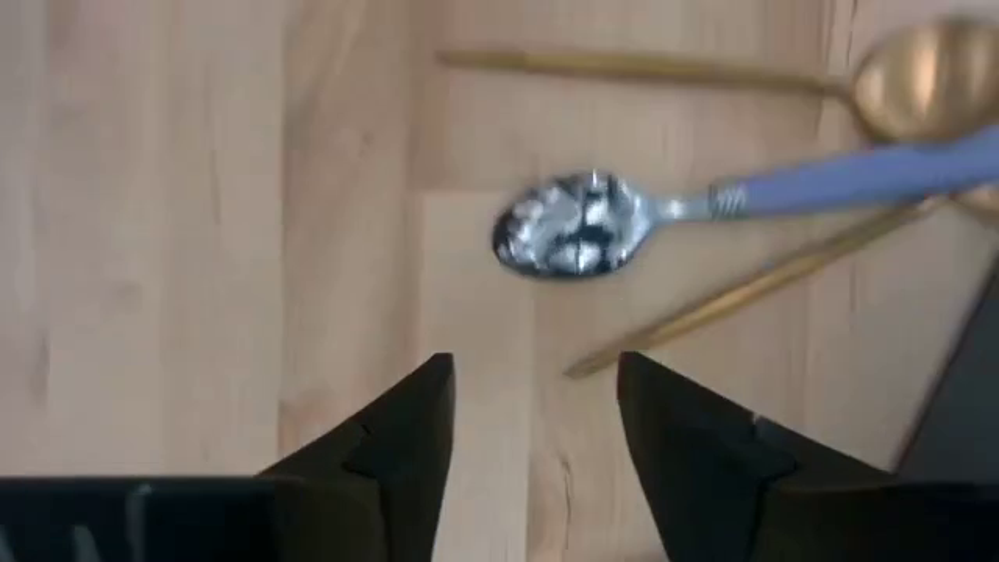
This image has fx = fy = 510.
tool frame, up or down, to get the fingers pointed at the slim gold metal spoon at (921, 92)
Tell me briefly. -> Go up.
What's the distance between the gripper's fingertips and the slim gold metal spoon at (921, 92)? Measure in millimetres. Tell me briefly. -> Looks like 149 millimetres.
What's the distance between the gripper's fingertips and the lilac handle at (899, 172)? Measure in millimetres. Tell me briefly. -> Looks like 139 millimetres.
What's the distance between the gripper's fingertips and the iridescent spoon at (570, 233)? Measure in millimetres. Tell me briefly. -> Looks like 70 millimetres.
